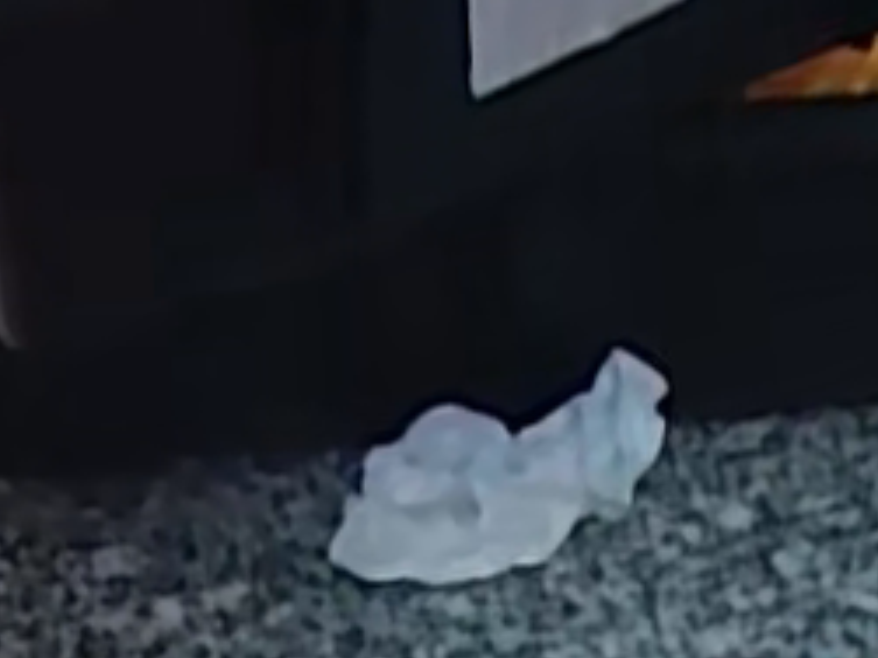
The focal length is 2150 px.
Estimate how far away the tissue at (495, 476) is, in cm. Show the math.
Opposite edges: (333, 535), (666, 430)
Real span ≈ 8.3 cm
Span in the image = √((666 − 333)² + (535 − 430)²) = 349 px
Depth = focal length × real span / span in the image = 2150 × 8.3 / 349 = 51.1 cm
